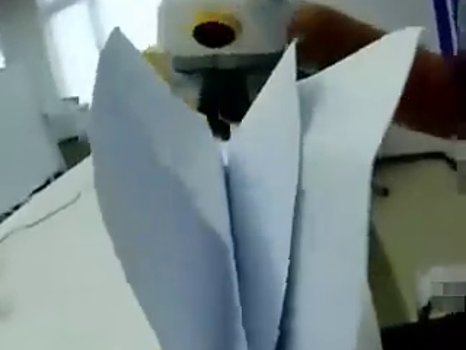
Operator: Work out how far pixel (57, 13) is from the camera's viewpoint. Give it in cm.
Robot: Around 223.8 cm.
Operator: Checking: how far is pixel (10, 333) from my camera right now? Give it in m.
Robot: Depth: 0.398 m.
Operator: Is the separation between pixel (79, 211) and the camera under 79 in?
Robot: Yes
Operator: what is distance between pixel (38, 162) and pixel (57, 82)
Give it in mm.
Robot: Around 1661 mm.
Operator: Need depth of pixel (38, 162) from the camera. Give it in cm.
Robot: 126.2 cm, roughly.
